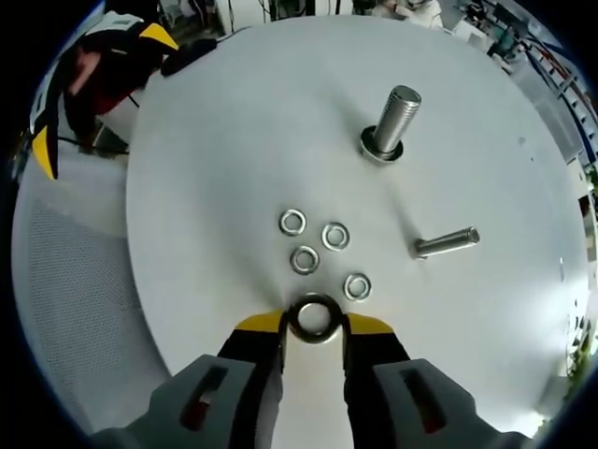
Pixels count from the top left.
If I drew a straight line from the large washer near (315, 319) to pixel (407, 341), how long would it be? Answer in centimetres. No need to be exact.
Roughly 7 cm.
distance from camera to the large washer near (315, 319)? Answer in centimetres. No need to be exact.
The depth is 12 cm.
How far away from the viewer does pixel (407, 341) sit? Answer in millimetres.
116 mm.
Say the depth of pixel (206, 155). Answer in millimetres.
I'd say 152 mm.
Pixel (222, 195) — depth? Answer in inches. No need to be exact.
Close to 6 in.
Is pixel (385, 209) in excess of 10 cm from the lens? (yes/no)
Yes
